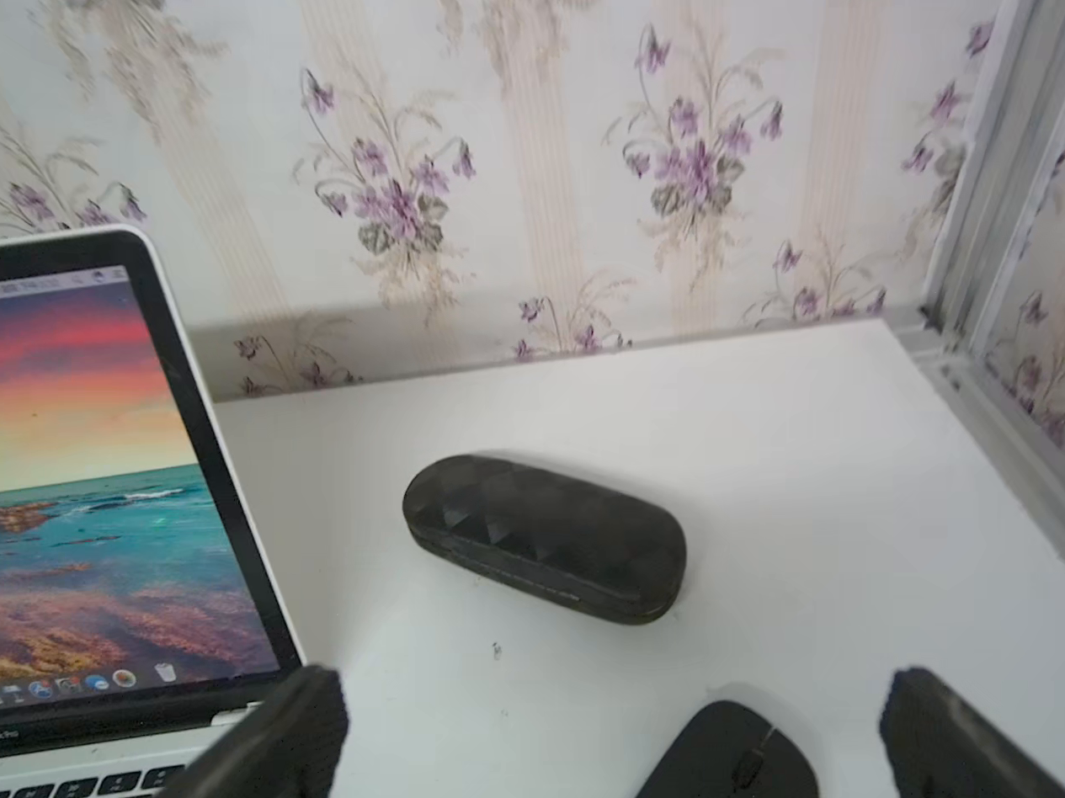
wondering how long the long black case seen at (546, 536) is
A rough figure will do. Use a full sentence.
At full length, the long black case seen at (546, 536) measures close to 15 cm.
When you look at this photo, can you tell me which of the two, the black mouse seen at (716, 790) or the long black case seen at (546, 536), is positioned farther away from the camera that took it? Use a full sentence.
Checking the black mouse seen at (716, 790) against the long black case seen at (546, 536), the farther from the camera turns out to be the long black case.
